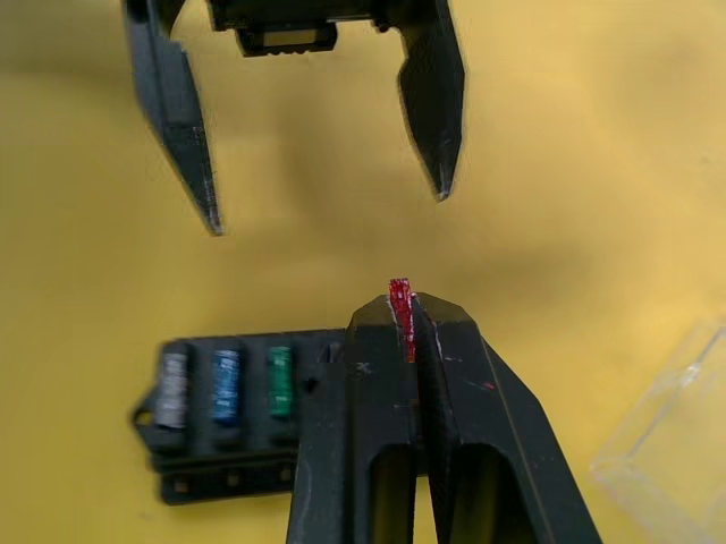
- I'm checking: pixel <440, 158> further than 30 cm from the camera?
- Nope
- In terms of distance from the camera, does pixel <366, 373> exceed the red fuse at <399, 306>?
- Nope
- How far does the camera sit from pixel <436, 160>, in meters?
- 0.139 m
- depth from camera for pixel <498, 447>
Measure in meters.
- 0.059 m
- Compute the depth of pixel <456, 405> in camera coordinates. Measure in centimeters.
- 6.3 cm
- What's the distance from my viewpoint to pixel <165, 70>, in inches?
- 4.6 in
